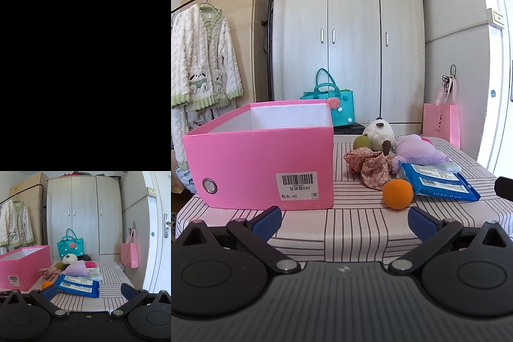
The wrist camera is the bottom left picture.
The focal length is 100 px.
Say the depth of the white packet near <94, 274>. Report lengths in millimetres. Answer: Looks like 337 millimetres.
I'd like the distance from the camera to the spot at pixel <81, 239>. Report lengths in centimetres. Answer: It's 108.4 centimetres away.
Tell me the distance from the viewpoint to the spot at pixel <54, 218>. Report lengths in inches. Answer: About 45.5 inches.
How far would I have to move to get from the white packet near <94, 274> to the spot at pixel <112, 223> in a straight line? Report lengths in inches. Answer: Approximately 41.7 inches.
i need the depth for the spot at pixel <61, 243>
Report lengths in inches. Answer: The depth is 41.6 inches.
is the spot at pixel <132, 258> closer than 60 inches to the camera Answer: yep
